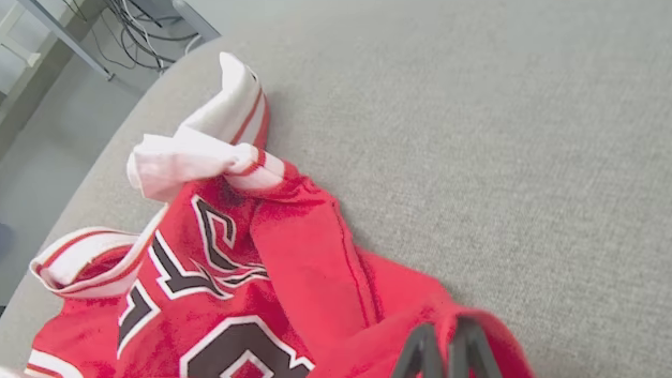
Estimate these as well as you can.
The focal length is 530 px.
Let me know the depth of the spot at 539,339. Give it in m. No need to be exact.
0.16 m.
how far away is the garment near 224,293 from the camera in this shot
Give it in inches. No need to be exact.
9 in.
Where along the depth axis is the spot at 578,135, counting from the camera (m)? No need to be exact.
0.20 m.
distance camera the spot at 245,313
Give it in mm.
215 mm.
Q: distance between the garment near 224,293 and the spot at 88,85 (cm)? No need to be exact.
208 cm.
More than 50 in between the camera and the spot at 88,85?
Yep.
